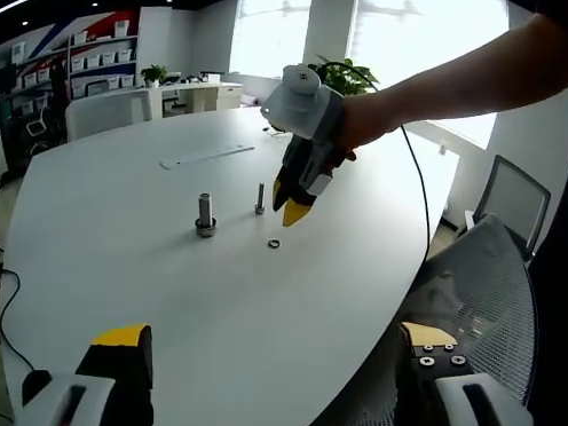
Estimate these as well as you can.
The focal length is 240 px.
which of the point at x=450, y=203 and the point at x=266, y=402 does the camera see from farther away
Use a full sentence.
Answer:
Of the point at x=450, y=203 and the point at x=266, y=402, the more distant from the viewpoint is the point at x=450, y=203.
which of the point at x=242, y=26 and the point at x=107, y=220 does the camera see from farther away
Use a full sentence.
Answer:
Of the point at x=242, y=26 and the point at x=107, y=220, the more distant from the viewpoint is the point at x=242, y=26.
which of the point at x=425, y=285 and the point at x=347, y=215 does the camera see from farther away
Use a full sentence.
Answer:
Of the point at x=425, y=285 and the point at x=347, y=215, the more distant from the viewpoint is the point at x=347, y=215.
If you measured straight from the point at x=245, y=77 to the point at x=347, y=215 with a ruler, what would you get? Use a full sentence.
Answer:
Measured point to point, the point at x=245, y=77 and the point at x=347, y=215 are 401.9 centimeters apart.
